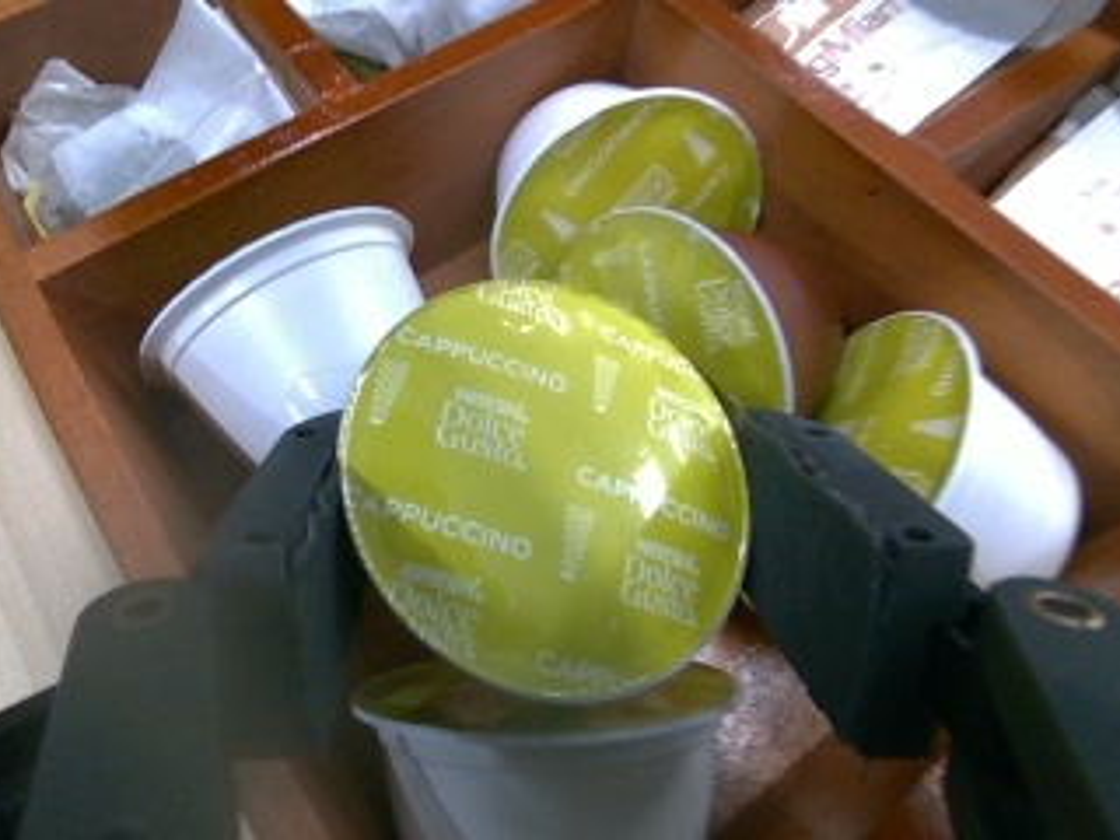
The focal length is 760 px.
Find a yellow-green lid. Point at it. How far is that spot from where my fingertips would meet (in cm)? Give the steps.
Where the fingertips would meet: pixel (548, 464), depth: about 11.2 cm
Yellow-green lid: pixel (544, 481), depth: about 7.5 cm
Forward = object depth - fingertip depth = 7.5 - 11.2 = -3.7 cm
Right of the fingertips: about -0.3 cm
Down from the fingertips: about 0.0 cm
Straight-line distance = sqrt(forward^2 + right^2 + down^2) = sqrt((-3.7)^2 + (-0.3)^2 + 0.0^2) = 3.7 cm
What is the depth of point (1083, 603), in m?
0.06
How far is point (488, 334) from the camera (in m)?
0.08
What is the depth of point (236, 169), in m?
0.12
